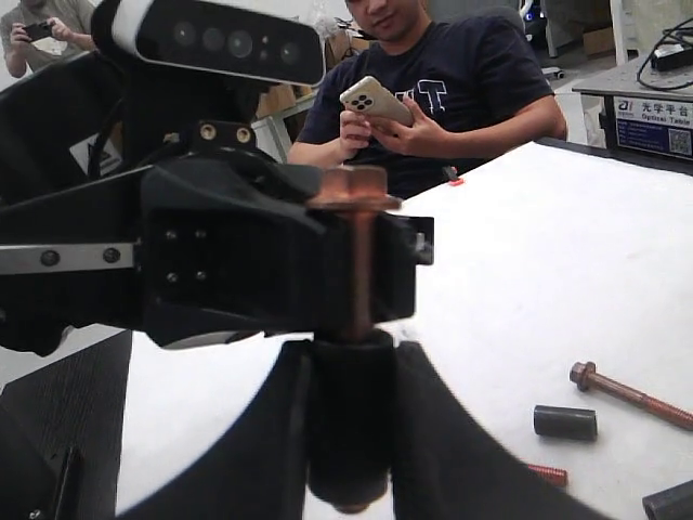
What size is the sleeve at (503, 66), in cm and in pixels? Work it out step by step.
Real size ~ 17.4 cm
Opposite edges: (485, 30), (525, 107)
Apparent size = sqrt((525 - 485)**2 + (107 - 30)**2) = 87 px
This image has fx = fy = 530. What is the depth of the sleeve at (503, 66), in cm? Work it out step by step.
Depth = focal length * real size / apparent size = 530 * 17.4 / 87 = 106.0 cm
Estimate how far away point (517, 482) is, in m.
0.067
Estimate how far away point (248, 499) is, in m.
0.062
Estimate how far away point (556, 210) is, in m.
0.578
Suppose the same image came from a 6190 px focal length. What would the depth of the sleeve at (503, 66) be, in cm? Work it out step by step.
Depth = focal length * real size / apparent size = 6190 * 17.4 / 87 = 1238.0 cm
